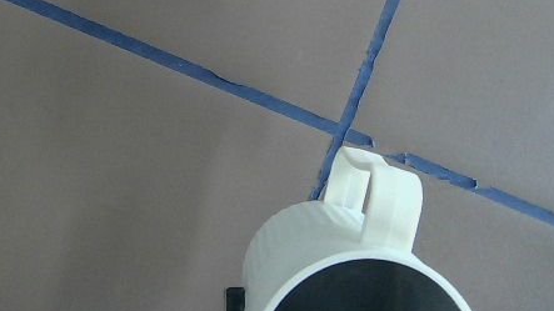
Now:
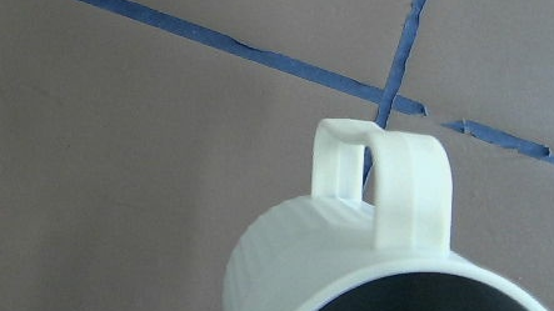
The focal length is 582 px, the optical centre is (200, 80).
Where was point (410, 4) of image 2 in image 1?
[366, 52]
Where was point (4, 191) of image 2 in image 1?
[8, 191]
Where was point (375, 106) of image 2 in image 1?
[330, 137]
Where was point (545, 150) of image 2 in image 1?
[473, 182]
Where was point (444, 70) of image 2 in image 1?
[391, 110]
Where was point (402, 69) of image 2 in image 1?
[355, 106]
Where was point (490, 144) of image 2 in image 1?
[426, 174]
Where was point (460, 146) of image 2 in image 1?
hidden
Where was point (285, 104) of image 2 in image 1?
[254, 130]
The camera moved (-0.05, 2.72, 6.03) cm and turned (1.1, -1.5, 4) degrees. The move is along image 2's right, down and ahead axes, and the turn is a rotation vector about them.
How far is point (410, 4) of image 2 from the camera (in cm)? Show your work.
In image 1: (366, 52)
Lens distortion: small
Without the rotation = (366, 52) rotated by (-1.1, 1.5, -4) degrees = (380, 51)
Shift in y = 51 - 4 = 47 px
Pixels from centre = 51 - 80 = -29 px
Depth = (focal length · move down - pixels from centre · move ahead) / shift = (582 · 2.72 - (-29) · 6.03) / 47 = (1583.04 - (-174.87)) / 47 = 1757.91 / 47 = 37.4 cm
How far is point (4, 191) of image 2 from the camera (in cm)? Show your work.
In image 1: (8, 191)
Lens distortion: small
Without the rotation = (8, 191) rotated by (-1.1, 1.5, -4) degrees = (33, 214)
Shift in x = 33 - 4 = 29 px
Pixels from centre = 33 - 200 = -167 px
Depth = (focal length · move right - pixels from centre · move ahead) / shift = (582 · (-0.05) - (-167) · 6.03) / 29 = (-29.1 - (-1007.01)) / 29 = 977.91 / 29 = 33.7 cm
